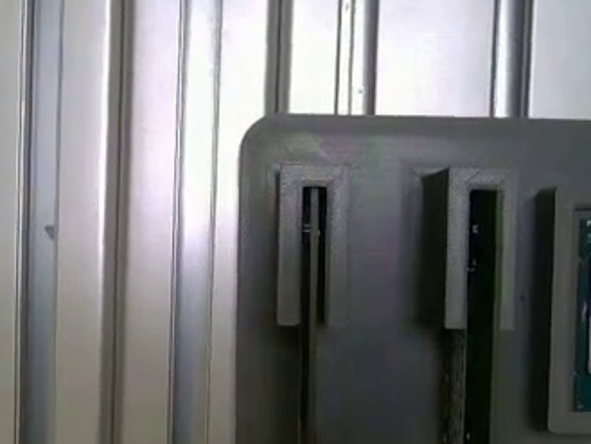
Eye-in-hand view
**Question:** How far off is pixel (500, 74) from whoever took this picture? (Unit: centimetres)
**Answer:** About 18.9 cm.

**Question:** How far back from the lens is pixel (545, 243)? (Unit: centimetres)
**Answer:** About 17.5 cm.

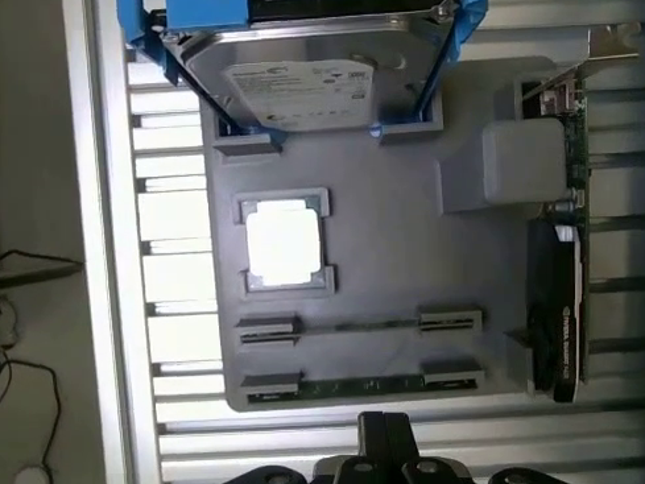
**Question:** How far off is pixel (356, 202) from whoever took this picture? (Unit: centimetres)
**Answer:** About 32.0 cm.

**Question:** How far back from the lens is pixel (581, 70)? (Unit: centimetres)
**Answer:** About 21.6 cm.

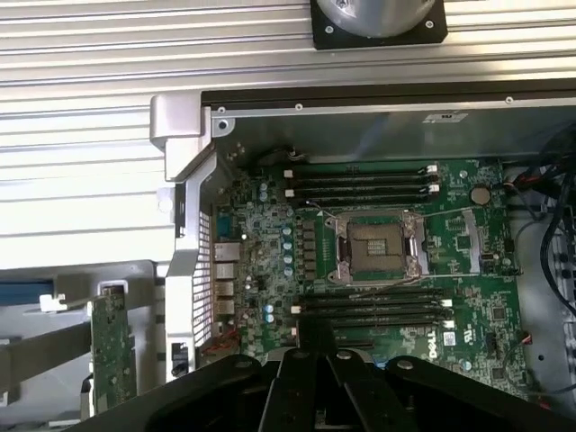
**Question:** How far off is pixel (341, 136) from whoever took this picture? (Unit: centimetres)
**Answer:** About 29.4 cm.

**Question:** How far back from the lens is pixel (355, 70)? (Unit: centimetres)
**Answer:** About 39.3 cm.

